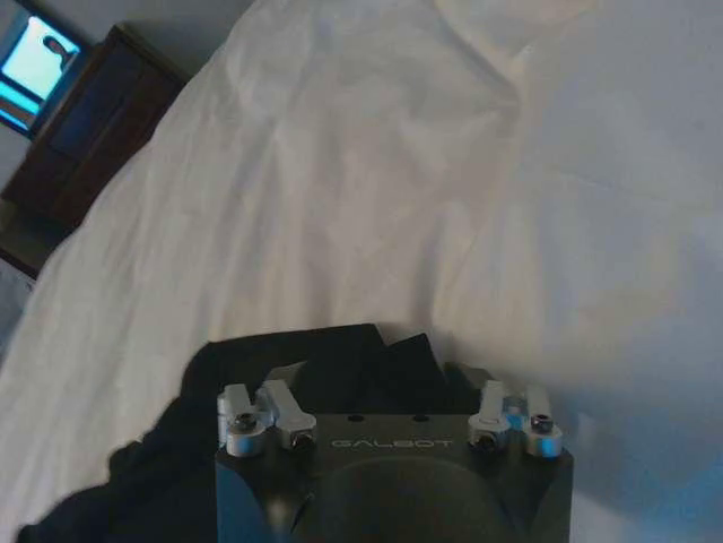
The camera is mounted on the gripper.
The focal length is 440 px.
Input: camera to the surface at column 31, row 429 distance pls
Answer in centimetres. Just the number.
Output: 61.1
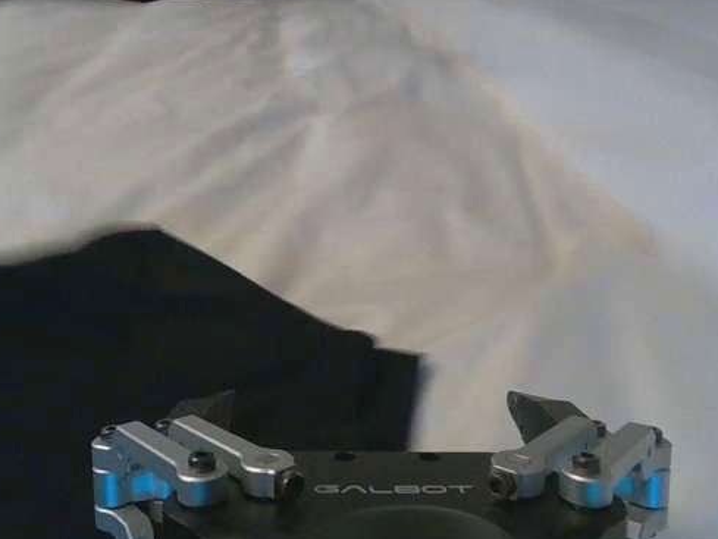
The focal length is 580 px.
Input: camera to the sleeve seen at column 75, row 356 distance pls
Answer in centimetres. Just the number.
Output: 28.9
